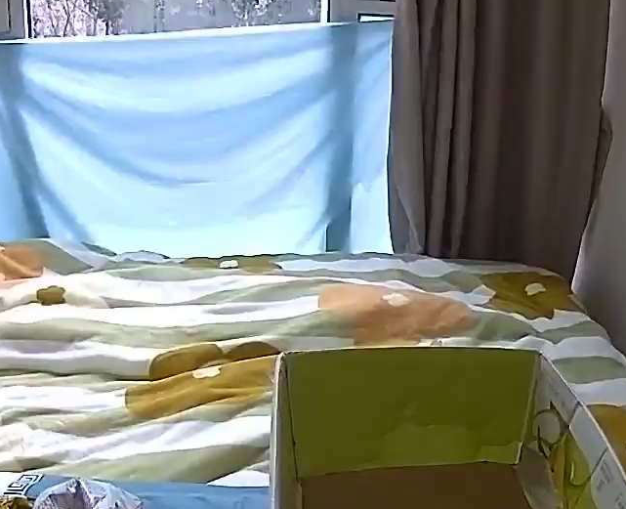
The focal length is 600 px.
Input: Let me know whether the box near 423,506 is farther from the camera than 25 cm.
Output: Yes.
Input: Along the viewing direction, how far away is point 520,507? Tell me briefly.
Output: Somewhere near 45.5 cm.
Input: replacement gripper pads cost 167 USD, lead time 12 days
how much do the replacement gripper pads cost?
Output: They cost 167 USD.
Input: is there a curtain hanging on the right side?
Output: Yes, a brownish one.
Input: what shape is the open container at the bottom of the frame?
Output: It's rectangular with an open top.
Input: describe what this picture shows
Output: A bed with a striped, flower-patterned cover and an open box in front of it, with a light blue cloth hung over the window and a brown curtain to the right.
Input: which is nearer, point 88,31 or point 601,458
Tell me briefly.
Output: That would be point 601,458.
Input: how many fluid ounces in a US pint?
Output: There are 16 US fluid ounces in a US pint.
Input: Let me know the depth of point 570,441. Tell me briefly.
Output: Around 41.5 cm.
